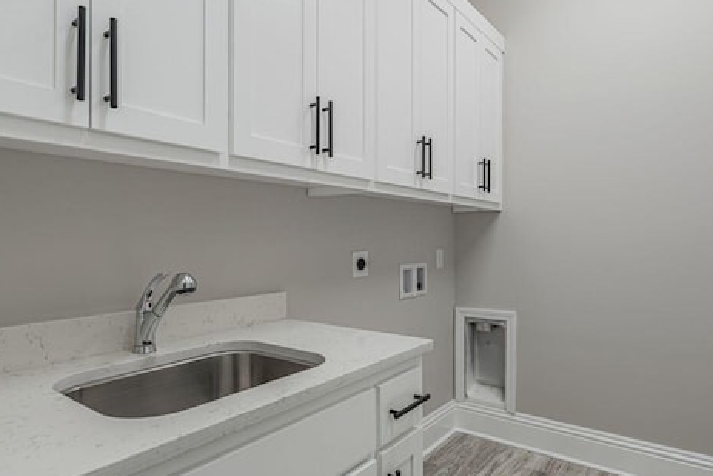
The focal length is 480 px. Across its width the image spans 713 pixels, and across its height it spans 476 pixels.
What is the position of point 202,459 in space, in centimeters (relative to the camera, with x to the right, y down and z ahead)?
(-26, 37, 79)

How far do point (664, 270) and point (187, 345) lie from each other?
222 centimetres

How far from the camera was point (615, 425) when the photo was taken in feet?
8.05

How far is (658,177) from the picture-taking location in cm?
235

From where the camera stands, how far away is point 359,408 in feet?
3.78

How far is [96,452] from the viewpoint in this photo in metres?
0.68

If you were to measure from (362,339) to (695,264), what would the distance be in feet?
5.92

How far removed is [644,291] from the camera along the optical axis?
2389 millimetres

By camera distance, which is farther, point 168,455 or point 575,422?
point 575,422

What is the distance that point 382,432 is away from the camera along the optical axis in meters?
1.24

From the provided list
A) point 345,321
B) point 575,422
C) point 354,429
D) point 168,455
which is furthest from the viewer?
point 575,422

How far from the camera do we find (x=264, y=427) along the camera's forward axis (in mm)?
901

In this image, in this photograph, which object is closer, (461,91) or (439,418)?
(461,91)

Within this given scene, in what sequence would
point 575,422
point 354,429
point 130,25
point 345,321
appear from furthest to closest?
point 575,422 → point 345,321 → point 354,429 → point 130,25

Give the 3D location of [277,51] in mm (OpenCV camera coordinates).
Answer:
(-210, -498, 1266)

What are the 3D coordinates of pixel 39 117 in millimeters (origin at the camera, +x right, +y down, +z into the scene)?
(-551, -209, 818)

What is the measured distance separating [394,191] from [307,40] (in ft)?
2.15

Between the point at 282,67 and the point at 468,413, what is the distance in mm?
2365

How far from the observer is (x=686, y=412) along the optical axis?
2293 millimetres

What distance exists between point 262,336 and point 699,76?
231cm

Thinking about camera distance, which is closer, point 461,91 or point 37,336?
point 37,336

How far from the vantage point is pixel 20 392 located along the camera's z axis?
92 centimetres

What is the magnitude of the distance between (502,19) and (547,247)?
1349mm
